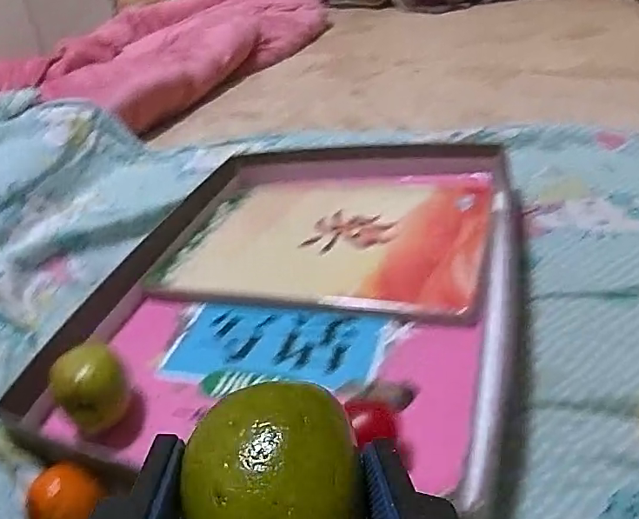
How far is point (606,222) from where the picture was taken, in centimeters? 31.5
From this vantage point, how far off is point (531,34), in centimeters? 89.0
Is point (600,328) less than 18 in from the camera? yes
